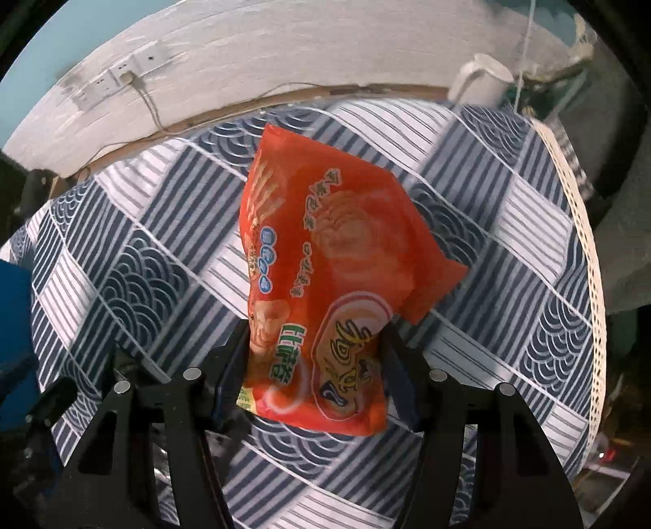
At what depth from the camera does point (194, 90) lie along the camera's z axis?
512mm

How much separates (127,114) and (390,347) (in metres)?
0.864

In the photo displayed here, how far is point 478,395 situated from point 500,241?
0.133m

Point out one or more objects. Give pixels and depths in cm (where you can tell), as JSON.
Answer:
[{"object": "patterned tablecloth", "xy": [143, 265], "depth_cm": 15.4}, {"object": "orange snack bag", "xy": [326, 265], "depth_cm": 8.6}, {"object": "socket strip", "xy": [122, 73]}, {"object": "white jug", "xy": [482, 81], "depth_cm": 38.3}]

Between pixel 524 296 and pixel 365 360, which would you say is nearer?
pixel 365 360

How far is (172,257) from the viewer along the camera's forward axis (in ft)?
0.509

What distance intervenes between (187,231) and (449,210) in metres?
0.182

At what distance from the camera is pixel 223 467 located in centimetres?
12.7

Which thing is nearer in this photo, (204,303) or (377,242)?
(377,242)

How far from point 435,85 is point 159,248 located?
0.847 meters

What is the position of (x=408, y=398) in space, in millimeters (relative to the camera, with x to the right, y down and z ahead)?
(30, 43, 69)

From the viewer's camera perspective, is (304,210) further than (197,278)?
No

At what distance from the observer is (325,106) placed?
156 millimetres

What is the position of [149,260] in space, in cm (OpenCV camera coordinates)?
(-12.0, -0.3, 15.5)

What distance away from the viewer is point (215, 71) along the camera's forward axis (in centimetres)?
47.0

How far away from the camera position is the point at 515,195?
151 millimetres

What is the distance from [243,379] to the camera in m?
0.090

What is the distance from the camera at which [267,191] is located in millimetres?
83
